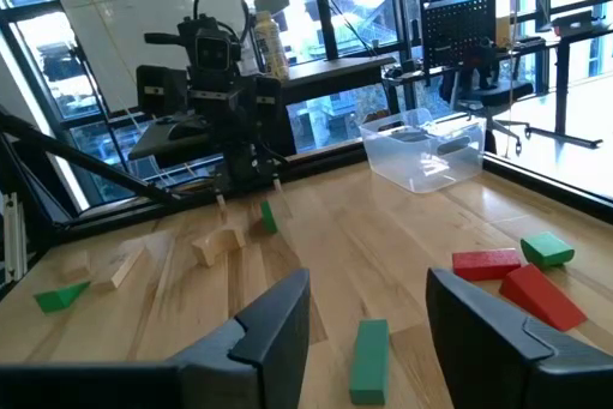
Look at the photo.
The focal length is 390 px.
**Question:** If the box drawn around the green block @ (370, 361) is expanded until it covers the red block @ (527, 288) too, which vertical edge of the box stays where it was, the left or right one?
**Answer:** left

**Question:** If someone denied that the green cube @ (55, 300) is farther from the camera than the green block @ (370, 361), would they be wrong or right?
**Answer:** wrong

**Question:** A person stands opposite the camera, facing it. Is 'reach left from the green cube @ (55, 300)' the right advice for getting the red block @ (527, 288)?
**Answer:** yes

